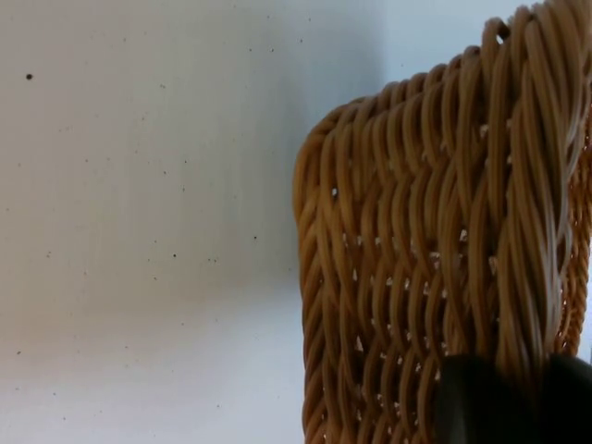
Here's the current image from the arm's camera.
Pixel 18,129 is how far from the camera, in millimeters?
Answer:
230
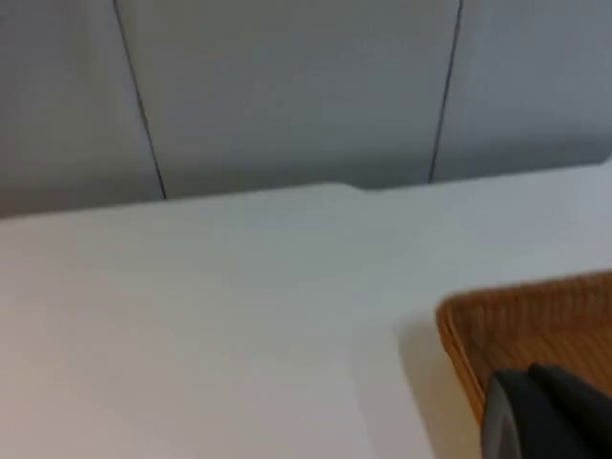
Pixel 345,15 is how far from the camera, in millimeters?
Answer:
706
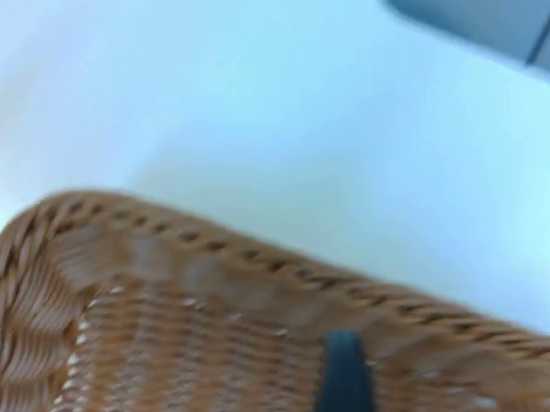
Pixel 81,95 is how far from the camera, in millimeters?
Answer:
447
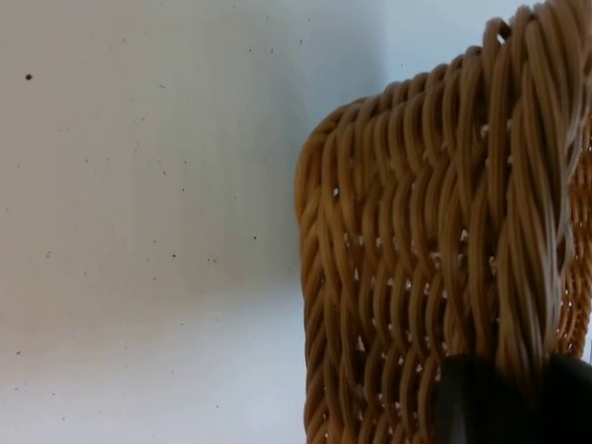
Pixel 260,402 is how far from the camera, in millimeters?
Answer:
334
